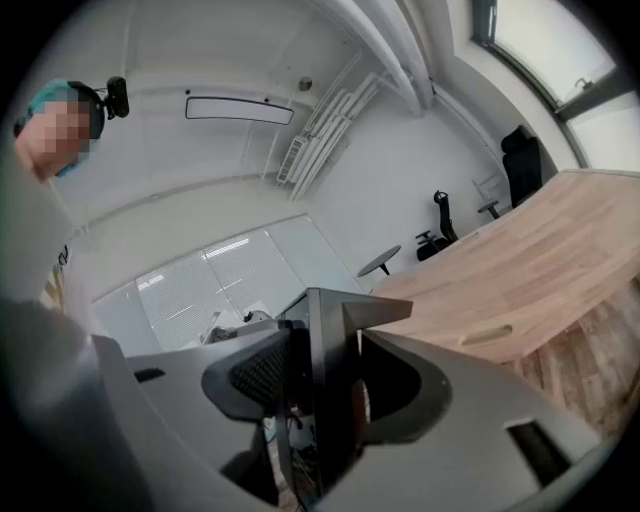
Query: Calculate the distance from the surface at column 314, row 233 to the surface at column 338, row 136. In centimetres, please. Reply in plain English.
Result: Between the surface at column 314, row 233 and the surface at column 338, row 136, the distance is 189.8 centimetres.
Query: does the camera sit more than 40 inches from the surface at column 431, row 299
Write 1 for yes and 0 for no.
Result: 0
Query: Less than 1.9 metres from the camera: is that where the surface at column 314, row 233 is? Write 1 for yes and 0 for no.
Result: 0
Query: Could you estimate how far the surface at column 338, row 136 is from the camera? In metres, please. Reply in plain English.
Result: The surface at column 338, row 136 lies at roughly 2.218 metres from the camera.
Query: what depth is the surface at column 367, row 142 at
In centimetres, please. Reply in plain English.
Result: The distance between the lens and the surface at column 367, row 142 is 221.5 centimetres.
